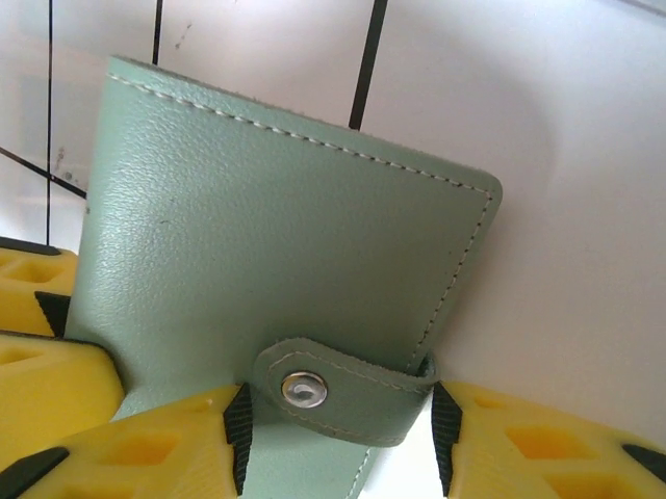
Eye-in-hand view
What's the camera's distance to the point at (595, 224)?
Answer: 8.0 cm
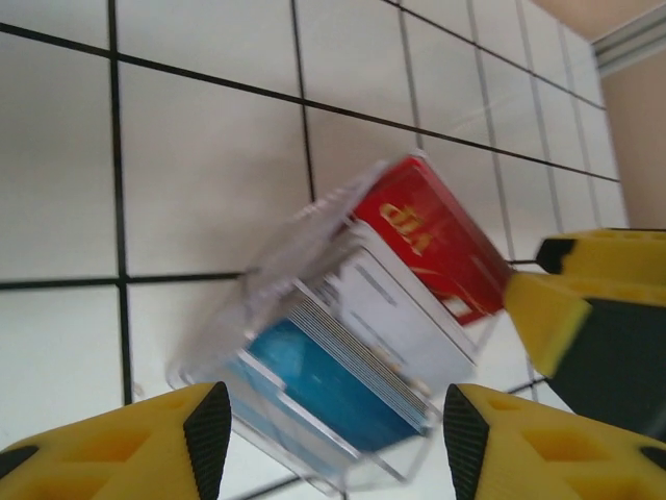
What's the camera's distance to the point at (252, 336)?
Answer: 15.1 cm
